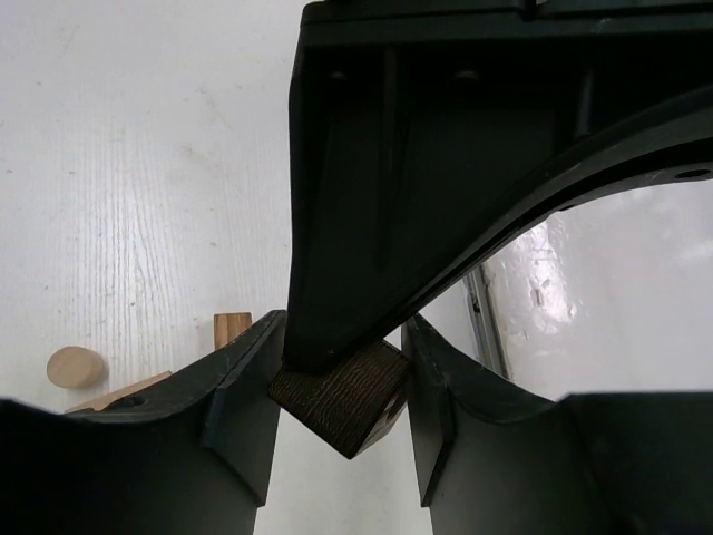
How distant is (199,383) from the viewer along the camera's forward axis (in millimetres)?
85

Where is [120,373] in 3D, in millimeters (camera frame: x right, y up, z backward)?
(-188, -79, -340)

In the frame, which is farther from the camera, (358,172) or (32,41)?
(32,41)

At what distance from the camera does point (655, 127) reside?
0.076m

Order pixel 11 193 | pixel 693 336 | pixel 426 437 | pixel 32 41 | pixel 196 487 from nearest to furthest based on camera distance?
pixel 196 487 < pixel 426 437 < pixel 11 193 < pixel 32 41 < pixel 693 336

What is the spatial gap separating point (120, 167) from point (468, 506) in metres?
0.404

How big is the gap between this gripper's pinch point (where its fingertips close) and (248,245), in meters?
0.267

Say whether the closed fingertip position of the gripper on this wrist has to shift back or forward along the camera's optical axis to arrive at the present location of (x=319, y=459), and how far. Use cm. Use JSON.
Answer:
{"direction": "forward", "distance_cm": 22.0}

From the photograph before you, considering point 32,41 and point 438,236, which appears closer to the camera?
point 438,236

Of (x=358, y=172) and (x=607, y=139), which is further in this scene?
(x=358, y=172)

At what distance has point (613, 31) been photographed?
0.075m

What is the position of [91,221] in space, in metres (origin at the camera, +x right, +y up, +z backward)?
(-0.223, 0.044, -0.360)

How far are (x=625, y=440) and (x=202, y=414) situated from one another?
0.202 feet

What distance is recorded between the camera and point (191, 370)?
0.309ft

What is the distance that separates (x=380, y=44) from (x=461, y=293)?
1.251 feet

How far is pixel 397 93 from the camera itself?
0.093 m

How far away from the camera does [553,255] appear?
496 millimetres

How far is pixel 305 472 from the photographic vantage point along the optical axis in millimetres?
363

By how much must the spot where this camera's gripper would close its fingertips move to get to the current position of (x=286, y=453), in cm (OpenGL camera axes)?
(-5.5, -13.3, -21.3)

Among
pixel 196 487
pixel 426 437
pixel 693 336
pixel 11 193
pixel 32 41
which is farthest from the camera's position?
pixel 693 336

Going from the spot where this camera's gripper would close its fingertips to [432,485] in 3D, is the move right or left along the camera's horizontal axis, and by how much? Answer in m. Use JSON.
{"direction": "right", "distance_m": 0.021}

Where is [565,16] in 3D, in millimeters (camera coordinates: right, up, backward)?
(37, 47, -78)

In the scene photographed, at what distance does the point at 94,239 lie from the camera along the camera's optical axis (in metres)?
0.358

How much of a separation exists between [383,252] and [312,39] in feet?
0.165

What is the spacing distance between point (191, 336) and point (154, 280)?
0.184 feet

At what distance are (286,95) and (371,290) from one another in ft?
1.299

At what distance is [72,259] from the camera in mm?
349
